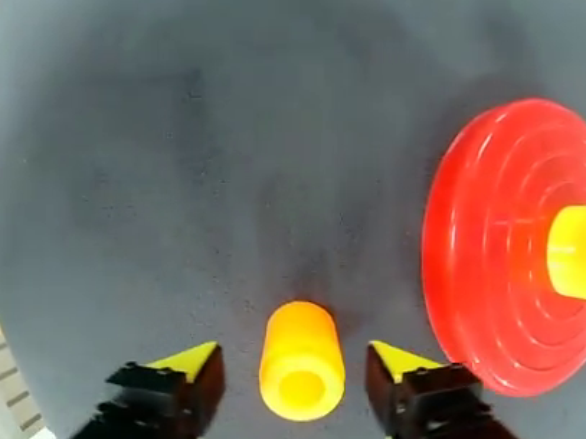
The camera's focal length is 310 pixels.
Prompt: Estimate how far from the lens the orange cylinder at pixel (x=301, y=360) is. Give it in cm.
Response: 7.8 centimeters

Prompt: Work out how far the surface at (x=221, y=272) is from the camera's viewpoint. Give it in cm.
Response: 13.3 centimeters

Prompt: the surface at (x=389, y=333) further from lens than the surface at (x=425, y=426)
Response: Yes

